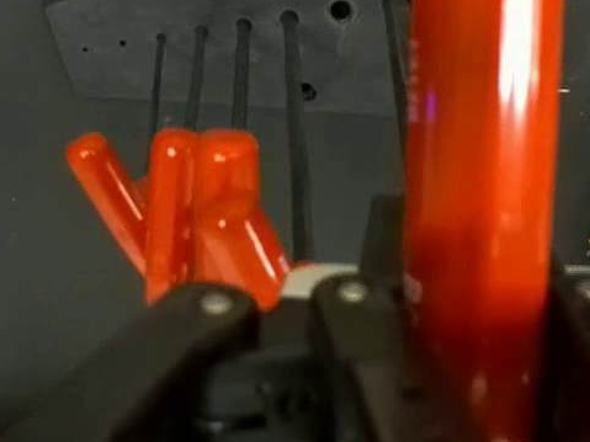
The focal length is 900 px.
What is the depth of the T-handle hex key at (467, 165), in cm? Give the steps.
Real size ≈ 2.1 cm
Endpoints: (405, 162), (554, 170)
Apparent size = √((554 − 405)² + (170 − 162)²) = 149 px
Depth = focal length × real size ÷ apparent size = 900 × 2.1 ÷ 149 = 12.7 cm
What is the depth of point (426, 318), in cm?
12.3
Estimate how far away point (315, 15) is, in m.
0.411
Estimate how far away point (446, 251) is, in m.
0.127
